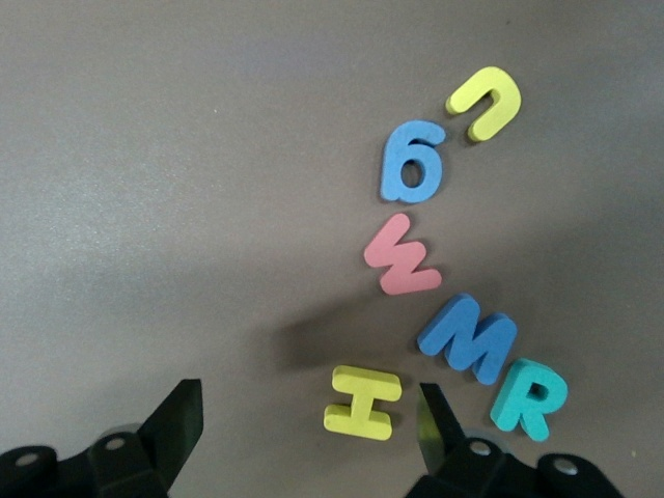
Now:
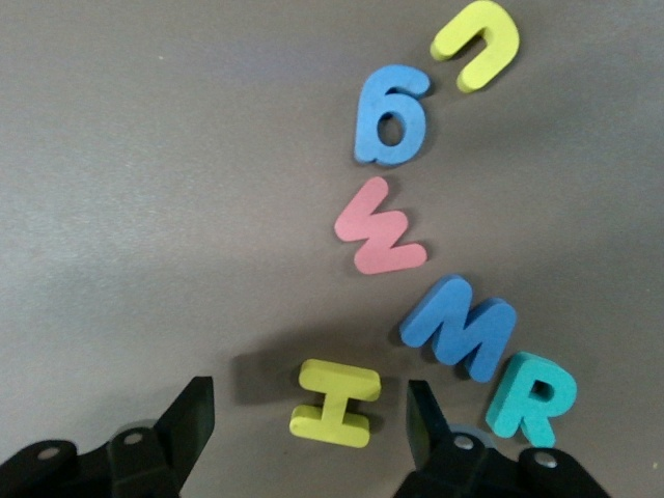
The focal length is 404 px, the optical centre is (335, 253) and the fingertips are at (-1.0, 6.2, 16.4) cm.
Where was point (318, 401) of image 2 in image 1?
[347, 401]
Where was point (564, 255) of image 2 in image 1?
[558, 277]
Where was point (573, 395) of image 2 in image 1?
[564, 395]
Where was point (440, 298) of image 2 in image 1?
[453, 314]
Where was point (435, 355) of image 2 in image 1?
[447, 362]
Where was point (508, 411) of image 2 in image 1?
[509, 408]
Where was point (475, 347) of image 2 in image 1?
[482, 355]
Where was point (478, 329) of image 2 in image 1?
[484, 340]
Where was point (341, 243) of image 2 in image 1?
[369, 267]
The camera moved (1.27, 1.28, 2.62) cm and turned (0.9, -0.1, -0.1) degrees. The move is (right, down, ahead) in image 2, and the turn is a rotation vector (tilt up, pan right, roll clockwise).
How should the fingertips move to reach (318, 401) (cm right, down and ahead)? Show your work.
In image 1: (347, 401)
Lens distortion: small
Corrected for the turn = (347, 401) rotated by (-0.9, 0.1, 0.1) degrees = (348, 408)
Shift in x = 348 - 318 = 30 px
Pixels from centre = 348 - 335 = 13 px
Depth = (focal length · move right - pixels from centre · move ahead) / shift = (404 · 1.27 - 13 · 2.62) / 30 = (513.08 - 34.06) / 30 = 479.02 / 30 = 16.0 cm
Right of the camera = (x - centre x) · depth / focal length = (318 - 335) · 16.0 / 404 = -0.7 cm
Down from the camera = (y - centre y) · depth / focal length = (401 - 253) · 16.0 / 404 = 5.9 cm
From the fingertips = (right, down, depth) - fingertips = (-0.7, 5.9, 16.0) - (-1.0, 6.2, 16.4) = (0.3, -0.3, -0.4) cm
Is that point where the fingertips would close? yes
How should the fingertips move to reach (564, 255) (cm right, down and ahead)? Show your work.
In image 1: (558, 277)
Lens distortion: small
Corrected for the turn = (558, 277) rotated by (-0.9, 0.1, 0.1) degrees = (559, 284)
Shift in y = 284 - 255 = 29 px
Pixels from centre = 284 - 253 = 31 px
Depth = (focal length · move down - pixels from centre · move ahead) / shift = (404 · 1.28 - 31 · 2.62) / 29 = (517.12 - 81.22) / 29 = 435.9 / 29 = 15.0 cm
Right of the camera = (x - centre x) · depth / focal length = (564 - 335) · 15.0 / 404 = 8.5 cm
Down from the camera = (y - centre y) · depth / focal length = (255 - 253) · 15.0 / 404 = 0.1 cm
From the fingertips = (right, down, depth) - fingertips = (8.5, 0.1, 15.0) - (-1.0, 6.2, 16.4) = (9.5, -6.1, -1.4) cm
Is that point where the fingertips would close? no
